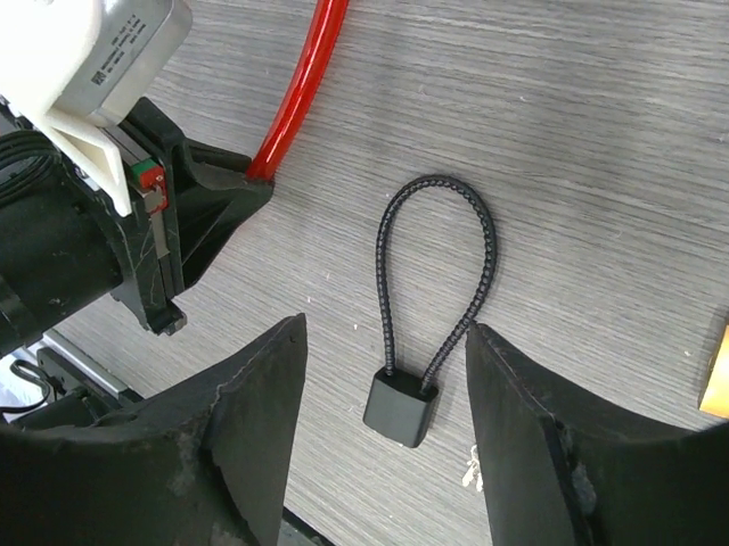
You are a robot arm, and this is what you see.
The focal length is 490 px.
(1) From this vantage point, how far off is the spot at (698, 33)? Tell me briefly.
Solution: The depth of the spot at (698, 33) is 15.8 cm.
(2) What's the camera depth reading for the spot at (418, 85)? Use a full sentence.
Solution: The spot at (418, 85) appears at a camera distance of 22.0 cm.
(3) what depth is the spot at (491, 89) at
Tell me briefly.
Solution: The camera depth at the spot at (491, 89) is 20.2 cm.
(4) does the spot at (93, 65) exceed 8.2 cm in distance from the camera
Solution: Yes
